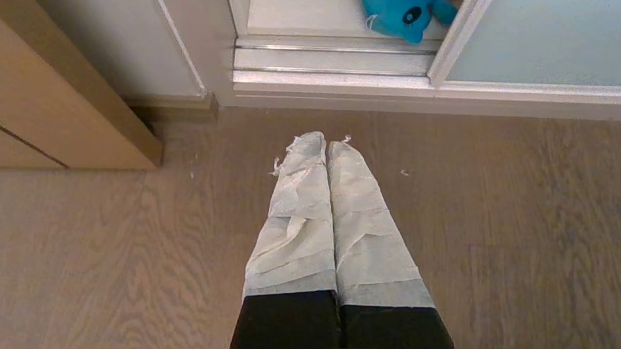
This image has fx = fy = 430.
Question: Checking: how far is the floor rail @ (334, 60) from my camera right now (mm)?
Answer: ~733 mm

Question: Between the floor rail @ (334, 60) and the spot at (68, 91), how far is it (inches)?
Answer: ~17.0 in

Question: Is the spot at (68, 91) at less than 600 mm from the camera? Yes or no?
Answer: yes

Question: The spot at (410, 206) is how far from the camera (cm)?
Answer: ~73.0 cm

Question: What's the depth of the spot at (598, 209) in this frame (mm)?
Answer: ~737 mm

